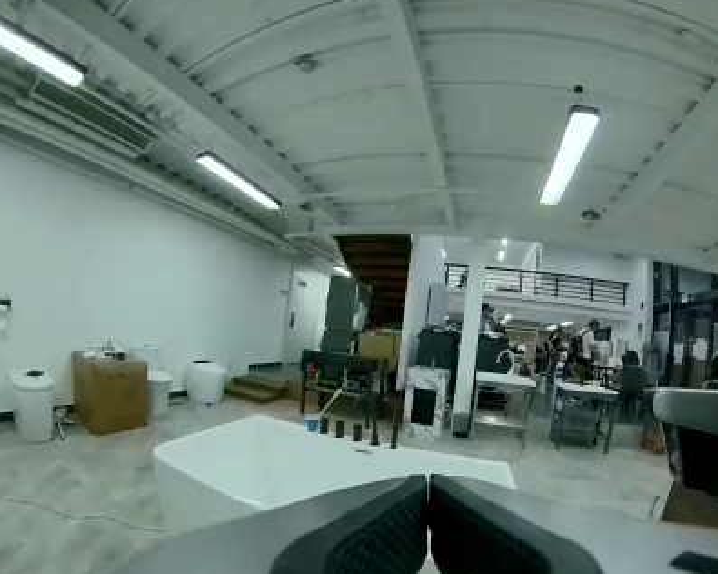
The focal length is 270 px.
Q1. So how far away from us is the spot at pixel column 466, row 186 in this picture?
A1. 290 centimetres

Q2. Where along the depth axis is the spot at pixel column 246, row 275, counting from the camera?
A2. 466 centimetres

Q3. What's the length of the vector from the spot at pixel column 402, row 284 to the spot at pixel column 246, row 275?
A3. 269 centimetres

Q4. The spot at pixel column 402, row 284 — depth?
A4. 494 centimetres

Q5. What's the distance from my viewpoint to the spot at pixel column 280, row 291?
A5. 547 centimetres

Q6. am i right that the spot at pixel column 273, row 487 is further from camera than the spot at pixel column 262, row 267
(yes/no)
A6. no

